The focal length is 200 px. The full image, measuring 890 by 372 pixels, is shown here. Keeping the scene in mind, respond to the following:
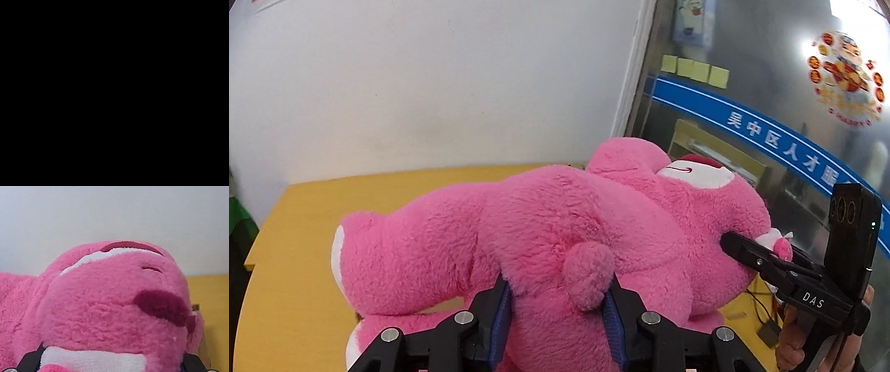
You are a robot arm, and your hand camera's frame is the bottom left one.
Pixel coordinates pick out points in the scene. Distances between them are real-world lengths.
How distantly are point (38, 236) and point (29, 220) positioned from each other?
9.8cm

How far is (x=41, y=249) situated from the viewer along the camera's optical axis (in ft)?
3.277

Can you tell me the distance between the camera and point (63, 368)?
0.237 ft

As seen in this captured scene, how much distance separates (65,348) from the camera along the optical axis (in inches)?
3.55

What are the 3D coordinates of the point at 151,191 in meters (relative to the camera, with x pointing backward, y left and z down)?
(-0.774, -0.153, -0.360)

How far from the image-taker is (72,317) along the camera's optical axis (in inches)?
3.82

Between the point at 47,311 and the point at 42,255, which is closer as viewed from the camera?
the point at 47,311

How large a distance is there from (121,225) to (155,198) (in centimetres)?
18.9

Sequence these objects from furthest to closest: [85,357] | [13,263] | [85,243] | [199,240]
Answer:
1. [13,263]
2. [85,243]
3. [199,240]
4. [85,357]

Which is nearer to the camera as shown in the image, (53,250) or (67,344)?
(67,344)

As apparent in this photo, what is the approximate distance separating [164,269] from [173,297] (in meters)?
0.026

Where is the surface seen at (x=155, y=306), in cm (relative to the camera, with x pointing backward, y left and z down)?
(-9.7, -2.0, 1.3)

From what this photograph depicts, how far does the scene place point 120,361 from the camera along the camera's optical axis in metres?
0.081

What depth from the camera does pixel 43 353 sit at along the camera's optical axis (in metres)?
0.090

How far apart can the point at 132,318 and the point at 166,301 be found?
0.019 meters

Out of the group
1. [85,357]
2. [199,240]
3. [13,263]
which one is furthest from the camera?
[13,263]

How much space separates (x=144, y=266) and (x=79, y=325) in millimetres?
53

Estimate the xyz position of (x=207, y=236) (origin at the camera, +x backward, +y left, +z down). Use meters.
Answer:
(-0.788, -0.396, -0.182)

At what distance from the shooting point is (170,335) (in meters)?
0.091

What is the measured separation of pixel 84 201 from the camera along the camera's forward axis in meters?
0.854

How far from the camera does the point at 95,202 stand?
0.845 m

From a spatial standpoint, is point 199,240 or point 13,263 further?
point 13,263

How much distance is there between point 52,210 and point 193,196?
0.639 metres
